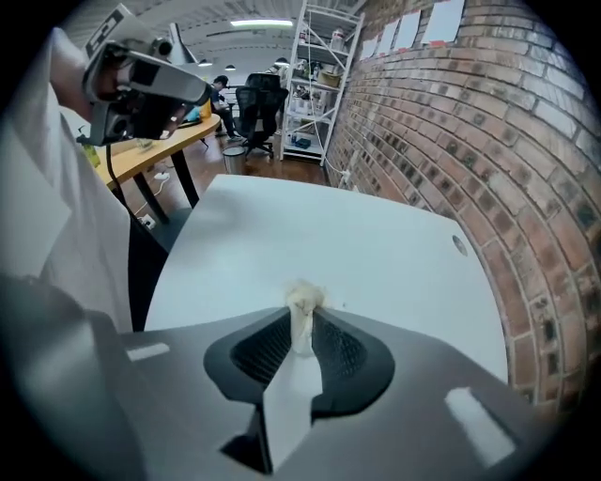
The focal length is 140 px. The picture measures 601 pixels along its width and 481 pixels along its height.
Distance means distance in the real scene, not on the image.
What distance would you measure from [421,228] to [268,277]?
0.912 feet

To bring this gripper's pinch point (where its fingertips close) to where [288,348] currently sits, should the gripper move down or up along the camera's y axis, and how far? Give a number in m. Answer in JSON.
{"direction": "down", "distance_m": 0.037}

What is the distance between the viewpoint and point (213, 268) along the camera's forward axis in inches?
4.73

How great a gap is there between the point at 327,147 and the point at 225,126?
165.7cm

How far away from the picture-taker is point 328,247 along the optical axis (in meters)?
0.158

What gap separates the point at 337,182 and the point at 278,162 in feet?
3.113

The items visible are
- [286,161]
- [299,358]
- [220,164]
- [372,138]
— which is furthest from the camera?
[286,161]

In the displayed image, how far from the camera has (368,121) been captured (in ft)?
2.522

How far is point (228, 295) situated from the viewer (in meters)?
0.110

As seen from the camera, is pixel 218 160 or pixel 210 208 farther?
pixel 218 160

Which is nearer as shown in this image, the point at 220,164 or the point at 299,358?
the point at 299,358

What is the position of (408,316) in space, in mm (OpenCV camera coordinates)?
(117, 86, 123)

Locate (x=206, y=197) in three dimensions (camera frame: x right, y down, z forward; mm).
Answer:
(-132, -56, 169)

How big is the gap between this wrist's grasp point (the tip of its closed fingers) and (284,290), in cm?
1.9

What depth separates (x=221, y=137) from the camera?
6.954ft

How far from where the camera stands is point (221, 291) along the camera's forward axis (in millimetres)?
110

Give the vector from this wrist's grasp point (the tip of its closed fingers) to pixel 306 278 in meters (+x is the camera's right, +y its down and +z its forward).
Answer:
(0.011, -0.015, 0.026)

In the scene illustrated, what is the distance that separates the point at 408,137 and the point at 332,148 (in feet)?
4.081

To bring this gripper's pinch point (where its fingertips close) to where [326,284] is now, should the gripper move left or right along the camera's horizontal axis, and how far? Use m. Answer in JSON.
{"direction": "right", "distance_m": 0.030}

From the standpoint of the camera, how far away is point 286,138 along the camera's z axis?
1704 mm

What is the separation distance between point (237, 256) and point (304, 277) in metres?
0.070

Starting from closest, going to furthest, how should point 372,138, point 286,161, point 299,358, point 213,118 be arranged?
1. point 299,358
2. point 213,118
3. point 372,138
4. point 286,161

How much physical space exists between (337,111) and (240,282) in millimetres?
2080

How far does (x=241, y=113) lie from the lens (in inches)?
46.25

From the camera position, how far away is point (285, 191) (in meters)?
0.203

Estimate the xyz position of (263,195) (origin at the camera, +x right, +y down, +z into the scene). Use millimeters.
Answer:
(-54, -60, 189)

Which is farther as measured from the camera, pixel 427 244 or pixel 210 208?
pixel 427 244
